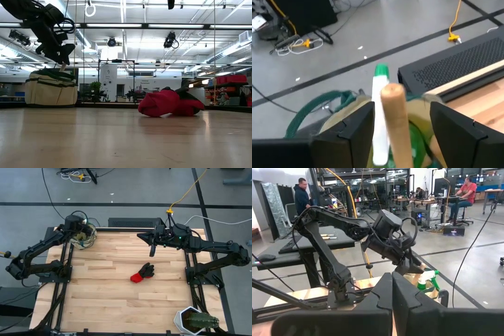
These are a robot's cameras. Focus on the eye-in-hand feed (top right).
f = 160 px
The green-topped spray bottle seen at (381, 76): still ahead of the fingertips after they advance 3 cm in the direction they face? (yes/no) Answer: Yes.
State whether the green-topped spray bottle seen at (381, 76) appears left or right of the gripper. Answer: Confirmed: left.
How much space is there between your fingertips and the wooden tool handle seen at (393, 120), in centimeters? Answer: roughly 1.0 cm
